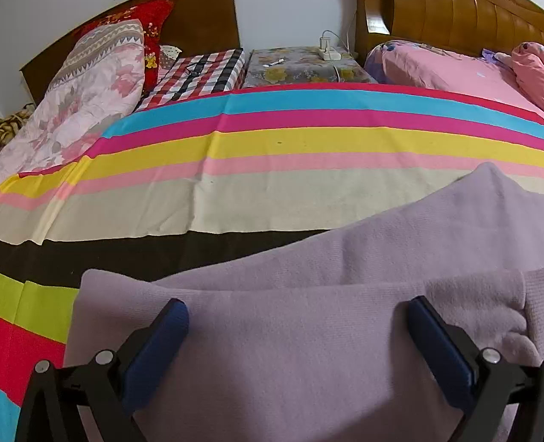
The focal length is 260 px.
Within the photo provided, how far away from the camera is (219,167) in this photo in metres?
0.215

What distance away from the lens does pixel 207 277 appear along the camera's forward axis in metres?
0.132

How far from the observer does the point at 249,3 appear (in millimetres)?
968

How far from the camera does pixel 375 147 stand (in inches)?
8.43

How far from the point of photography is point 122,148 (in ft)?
0.872

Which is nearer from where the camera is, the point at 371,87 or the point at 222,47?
the point at 371,87

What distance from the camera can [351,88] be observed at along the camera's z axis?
12.05 inches

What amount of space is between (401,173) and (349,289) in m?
0.127

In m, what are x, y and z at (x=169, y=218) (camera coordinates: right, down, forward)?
(-0.075, -0.002, 0.184)

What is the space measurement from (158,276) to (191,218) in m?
0.048

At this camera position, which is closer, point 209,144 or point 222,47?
point 209,144

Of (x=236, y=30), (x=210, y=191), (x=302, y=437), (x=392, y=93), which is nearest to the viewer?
(x=302, y=437)

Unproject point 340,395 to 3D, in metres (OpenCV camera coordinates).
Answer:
(0.024, 0.066, 0.081)

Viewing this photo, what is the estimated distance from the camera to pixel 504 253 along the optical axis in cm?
12.1

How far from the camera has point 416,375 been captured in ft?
0.258

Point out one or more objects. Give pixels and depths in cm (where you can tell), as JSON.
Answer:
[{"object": "lilac pants", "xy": [342, 374], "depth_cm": 8.6}, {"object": "wooden headboard", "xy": [462, 11]}, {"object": "floral pillow", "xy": [86, 88]}, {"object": "striped blanket", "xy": [299, 148], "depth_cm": 22.1}]

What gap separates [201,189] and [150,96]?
868 millimetres

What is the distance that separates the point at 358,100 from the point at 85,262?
1.052ft
